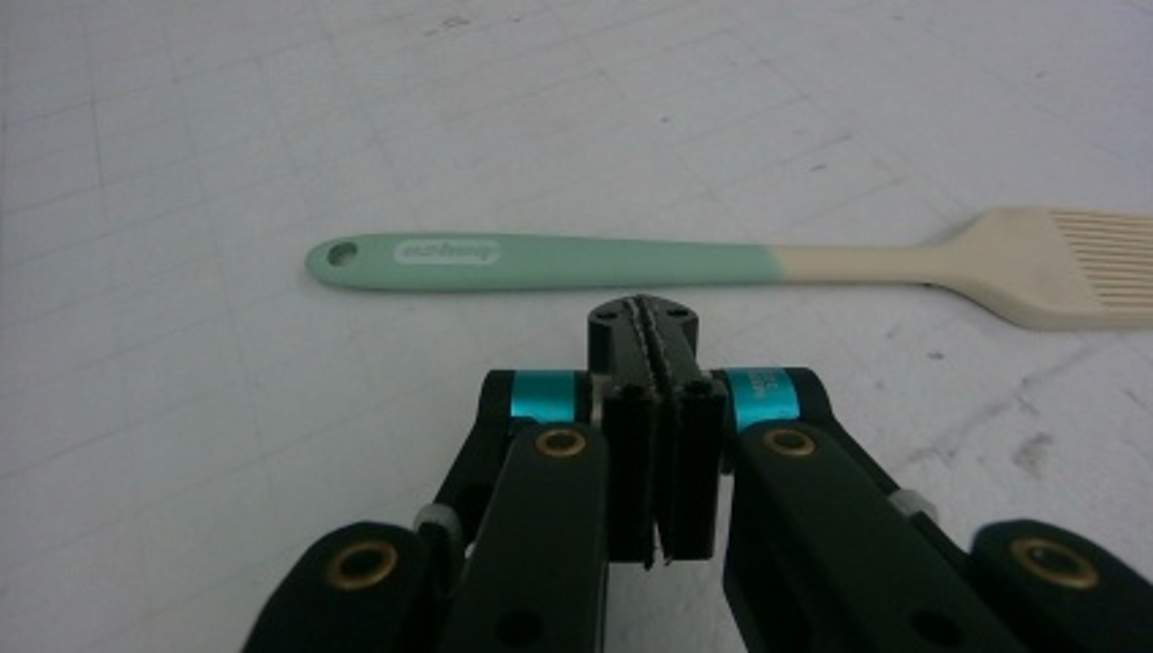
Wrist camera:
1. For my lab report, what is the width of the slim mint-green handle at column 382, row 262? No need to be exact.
1 centimeter.
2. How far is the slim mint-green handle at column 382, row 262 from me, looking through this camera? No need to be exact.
13 centimeters.
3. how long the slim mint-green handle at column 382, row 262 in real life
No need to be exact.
11 centimeters.
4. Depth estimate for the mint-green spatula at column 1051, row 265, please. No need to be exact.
14 centimeters.
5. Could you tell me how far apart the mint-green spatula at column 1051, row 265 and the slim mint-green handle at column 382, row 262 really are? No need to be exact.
16 centimeters.
